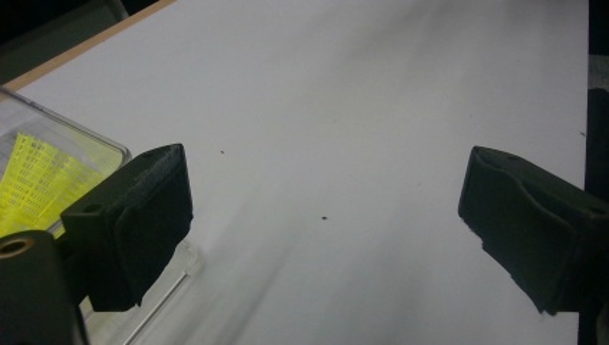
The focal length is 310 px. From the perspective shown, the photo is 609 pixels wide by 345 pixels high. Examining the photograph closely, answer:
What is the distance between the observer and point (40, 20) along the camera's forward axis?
137.2cm

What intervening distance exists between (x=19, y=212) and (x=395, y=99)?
0.764 ft

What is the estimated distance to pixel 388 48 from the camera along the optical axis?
294 millimetres

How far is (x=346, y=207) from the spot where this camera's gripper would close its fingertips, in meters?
0.08

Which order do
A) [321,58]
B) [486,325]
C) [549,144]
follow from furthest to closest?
[321,58]
[549,144]
[486,325]

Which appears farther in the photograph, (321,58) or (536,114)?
(321,58)

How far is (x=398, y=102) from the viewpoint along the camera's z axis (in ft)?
0.78

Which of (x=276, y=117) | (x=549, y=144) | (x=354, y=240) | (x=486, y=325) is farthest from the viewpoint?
(x=276, y=117)

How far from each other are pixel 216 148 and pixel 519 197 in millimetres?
197

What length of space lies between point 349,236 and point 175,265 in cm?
9.6

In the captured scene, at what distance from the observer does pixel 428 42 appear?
290mm

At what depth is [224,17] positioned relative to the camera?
15.83 inches

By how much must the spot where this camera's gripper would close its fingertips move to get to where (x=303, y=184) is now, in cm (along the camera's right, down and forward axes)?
(-0.5, 1.2, 8.8)

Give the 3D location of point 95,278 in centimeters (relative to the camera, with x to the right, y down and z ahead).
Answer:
(-4.5, 2.3, 6.6)

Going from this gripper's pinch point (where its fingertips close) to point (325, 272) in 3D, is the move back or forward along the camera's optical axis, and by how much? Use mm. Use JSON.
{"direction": "forward", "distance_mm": 48}

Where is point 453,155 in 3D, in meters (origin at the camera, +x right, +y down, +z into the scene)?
(0.093, -0.010, 0.194)

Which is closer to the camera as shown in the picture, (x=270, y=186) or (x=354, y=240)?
(x=354, y=240)

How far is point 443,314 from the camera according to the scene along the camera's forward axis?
13.5 centimetres

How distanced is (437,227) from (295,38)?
0.843 feet

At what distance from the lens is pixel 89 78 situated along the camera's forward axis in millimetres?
340

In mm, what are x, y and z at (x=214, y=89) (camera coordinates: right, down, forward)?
(-83, -76, 286)

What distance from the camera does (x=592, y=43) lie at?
0.831 ft

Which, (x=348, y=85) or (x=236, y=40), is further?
(x=236, y=40)

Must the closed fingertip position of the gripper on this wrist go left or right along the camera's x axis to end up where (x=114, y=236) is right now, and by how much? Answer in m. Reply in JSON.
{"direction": "left", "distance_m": 0.044}

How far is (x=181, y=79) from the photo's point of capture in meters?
0.31

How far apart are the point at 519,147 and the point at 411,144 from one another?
0.209ft
